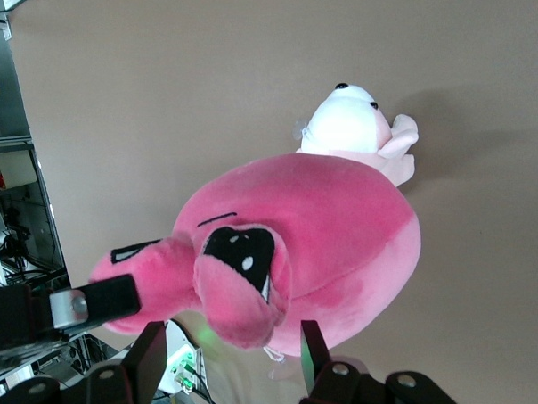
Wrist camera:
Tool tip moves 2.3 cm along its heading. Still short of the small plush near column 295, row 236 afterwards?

no

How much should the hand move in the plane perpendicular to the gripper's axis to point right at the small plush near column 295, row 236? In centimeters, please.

right 3.1 cm / up 4.5 cm

